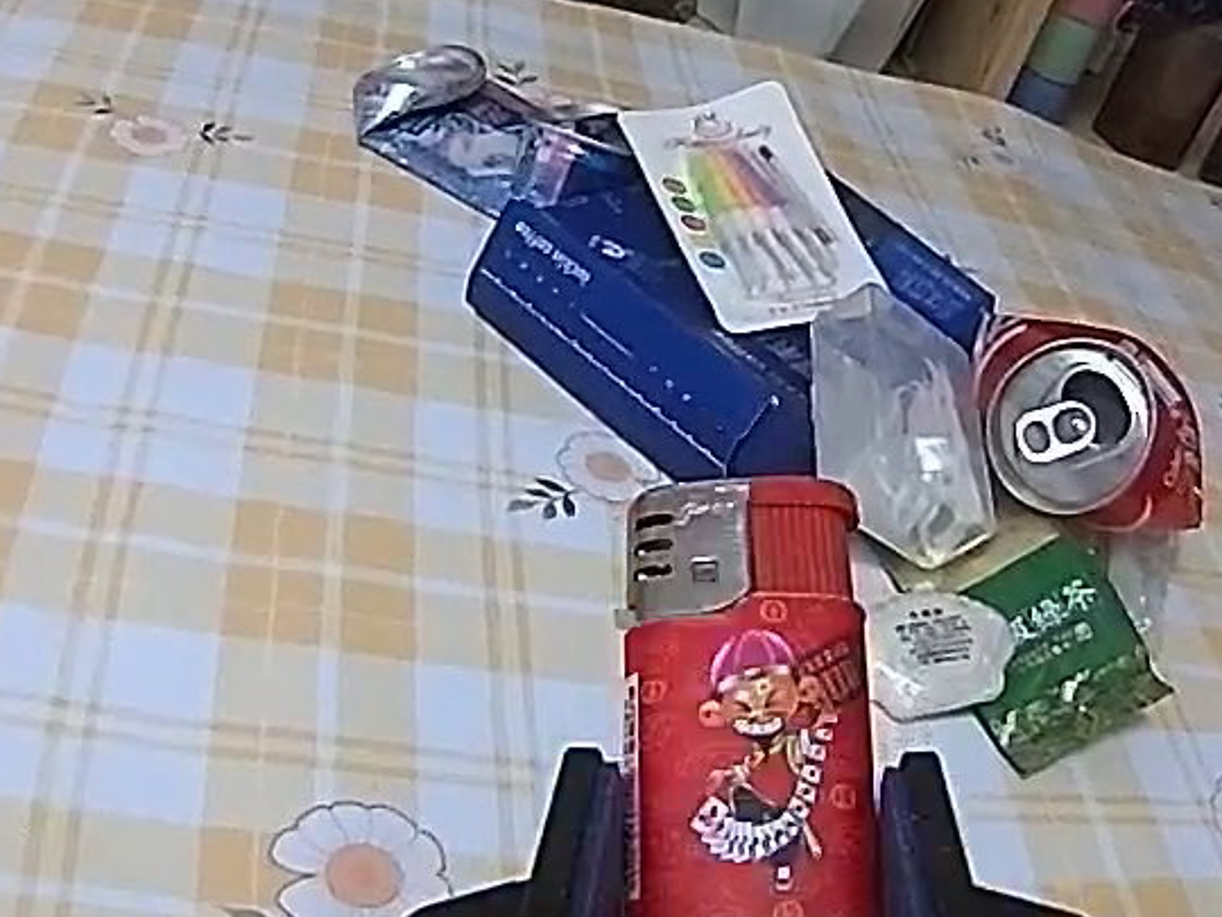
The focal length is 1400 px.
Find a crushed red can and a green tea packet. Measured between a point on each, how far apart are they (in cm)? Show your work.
Crushed red can: pixel (1087, 433), depth ≈ 41.6 cm
Green tea packet: pixel (1060, 660), depth ≈ 39.2 cm
Difference in the image plane ≈ 6.7 cm
Depth difference = 41.6 - 39.2 = 2.4 cm
Straight-line distance = √(difference in the image plane² + depth difference²) = √(6.7² + 2.4²) = 7.1 cm
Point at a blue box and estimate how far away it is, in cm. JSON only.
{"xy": [630, 320], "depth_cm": 41.9}
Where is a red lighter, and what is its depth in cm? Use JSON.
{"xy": [759, 897], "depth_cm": 11.6}
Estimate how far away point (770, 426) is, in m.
0.404
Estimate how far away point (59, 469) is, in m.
0.336
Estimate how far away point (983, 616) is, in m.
0.393
